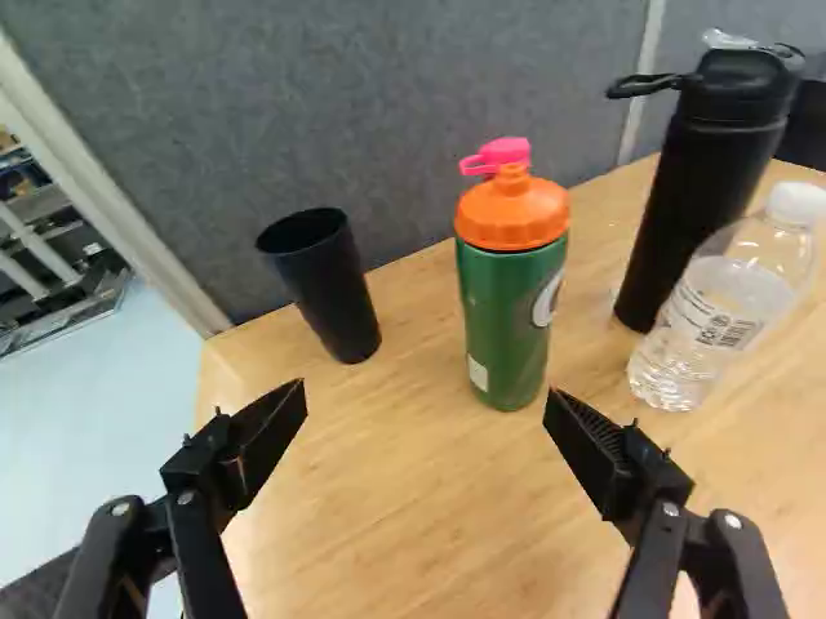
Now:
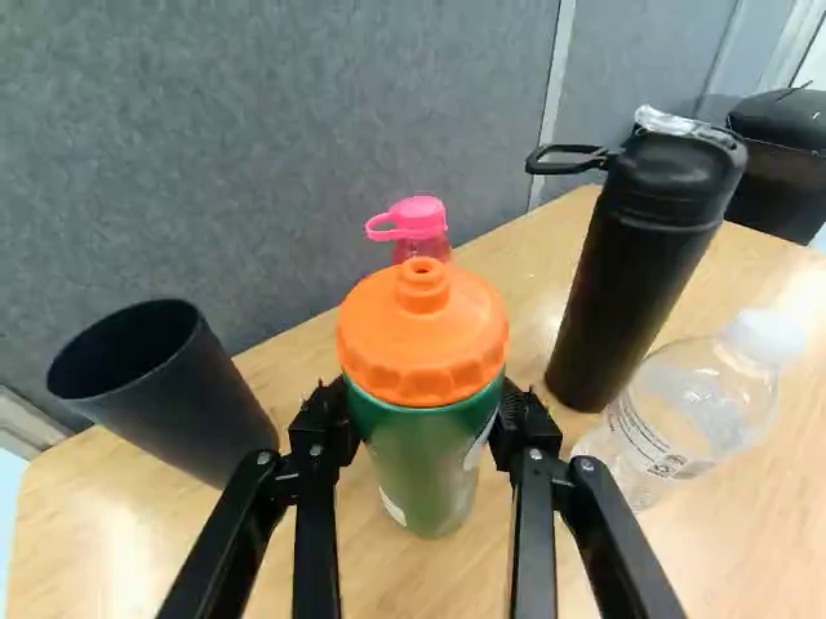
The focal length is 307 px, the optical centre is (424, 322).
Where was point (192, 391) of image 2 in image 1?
[341, 266]
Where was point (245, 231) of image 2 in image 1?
[362, 176]
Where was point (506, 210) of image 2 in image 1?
[591, 167]
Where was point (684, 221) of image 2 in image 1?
[747, 122]
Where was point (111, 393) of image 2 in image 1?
[300, 252]
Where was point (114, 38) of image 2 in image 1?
[287, 17]
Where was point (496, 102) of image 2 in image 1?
[587, 54]
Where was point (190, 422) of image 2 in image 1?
[336, 290]
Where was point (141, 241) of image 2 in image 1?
[292, 180]
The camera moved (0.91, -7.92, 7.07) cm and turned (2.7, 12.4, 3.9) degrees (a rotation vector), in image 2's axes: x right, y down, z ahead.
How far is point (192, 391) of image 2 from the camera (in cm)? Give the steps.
Same point in image 1: (341, 266)
Lens distortion: small
With the camera's turn undone = (341, 266) rotated by (-2.7, -12.4, -3.9) degrees = (261, 285)
Disparity in y = 285 - 391 = -106 px
Pixels from centre = 285 - 322 = -37 px
Depth = (focal length * move down - pixels from centre * move ahead) / disparity = (307 * (-7.92) - (-37) * 7.07) / (-106) = (-2431.44 - (-261.59)) / (-106) = -2169.85 / (-106) = 20.5 cm
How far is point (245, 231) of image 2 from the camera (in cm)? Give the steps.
Same point in image 1: (362, 176)
Lens distortion: small
With the camera's turn undone = (362, 176) rotated by (-2.7, -12.4, -3.9) degrees = (281, 190)
Disparity in y = 190 - 231 = -41 px
Pixels from centre = 190 - 322 = -132 px
Depth = (focal length * move down - pixels from centre * move ahead) / disparity = (307 * (-7.92) - (-132) * 7.07) / (-41) = (-2431.44 - (-933.24)) / (-41) = -1498.2 / (-41) = 36.5 cm
